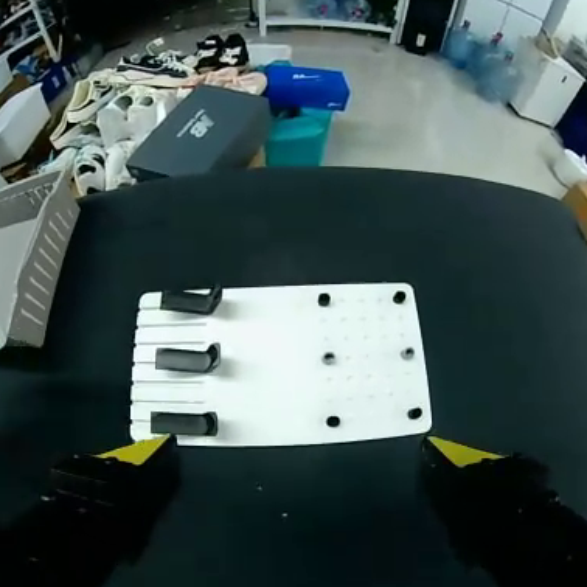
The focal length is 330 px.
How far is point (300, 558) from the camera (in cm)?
25.4
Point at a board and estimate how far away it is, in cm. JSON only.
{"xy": [278, 367], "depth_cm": 31.1}
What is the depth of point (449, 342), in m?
0.331
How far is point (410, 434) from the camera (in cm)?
29.4
